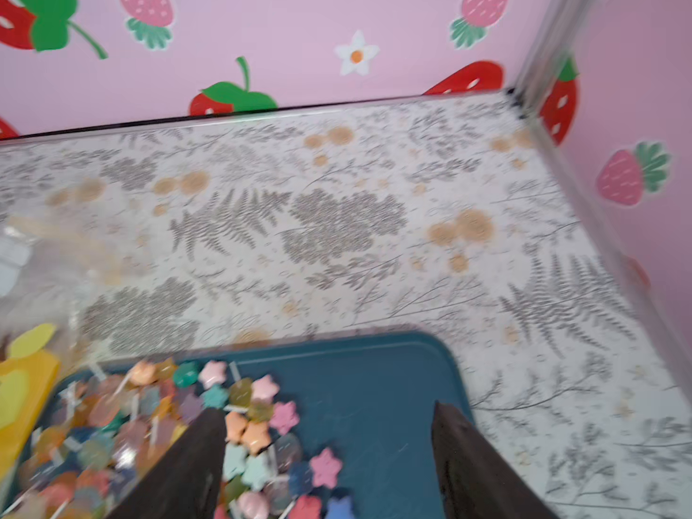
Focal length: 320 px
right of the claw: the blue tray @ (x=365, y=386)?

Yep

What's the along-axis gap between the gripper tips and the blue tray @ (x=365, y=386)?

5.6 inches

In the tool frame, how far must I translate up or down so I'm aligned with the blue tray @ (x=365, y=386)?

Down by 5.8 inches

